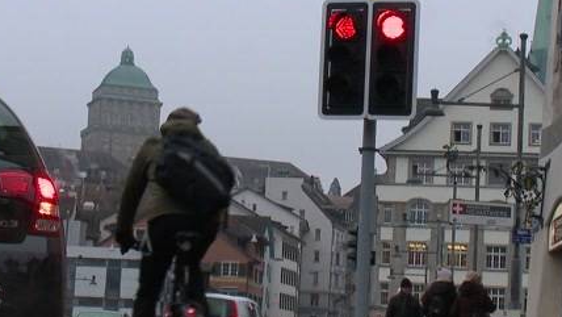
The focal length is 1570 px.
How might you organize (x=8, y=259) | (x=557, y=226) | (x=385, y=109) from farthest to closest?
1. (x=557, y=226)
2. (x=385, y=109)
3. (x=8, y=259)

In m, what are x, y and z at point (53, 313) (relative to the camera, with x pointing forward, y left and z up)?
(7.56, 1.09, -0.74)

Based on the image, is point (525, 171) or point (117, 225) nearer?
point (117, 225)

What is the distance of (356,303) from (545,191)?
14136mm

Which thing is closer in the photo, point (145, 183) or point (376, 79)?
point (145, 183)

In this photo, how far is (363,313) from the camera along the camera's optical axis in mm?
14209

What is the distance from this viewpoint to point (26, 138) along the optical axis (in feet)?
25.7

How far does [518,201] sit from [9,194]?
30.1 meters

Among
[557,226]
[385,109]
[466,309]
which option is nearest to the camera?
[385,109]

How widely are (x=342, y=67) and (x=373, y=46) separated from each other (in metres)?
0.32

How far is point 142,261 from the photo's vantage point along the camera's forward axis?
7.69 meters

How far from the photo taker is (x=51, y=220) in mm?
7652

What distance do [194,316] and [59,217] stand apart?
0.88 metres

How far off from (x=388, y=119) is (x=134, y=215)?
5282 millimetres

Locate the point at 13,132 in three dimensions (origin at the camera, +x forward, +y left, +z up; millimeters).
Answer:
(7826, 1322, 130)

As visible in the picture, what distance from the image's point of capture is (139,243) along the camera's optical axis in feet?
25.3

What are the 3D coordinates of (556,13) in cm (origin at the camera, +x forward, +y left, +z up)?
(2834, -497, 261)

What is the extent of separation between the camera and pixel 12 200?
7.47m

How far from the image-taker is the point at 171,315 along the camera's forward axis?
7.53 meters

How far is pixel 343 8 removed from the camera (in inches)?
511

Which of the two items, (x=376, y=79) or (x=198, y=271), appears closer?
(x=198, y=271)

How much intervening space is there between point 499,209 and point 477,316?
9707 mm

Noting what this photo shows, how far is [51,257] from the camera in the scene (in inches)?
298
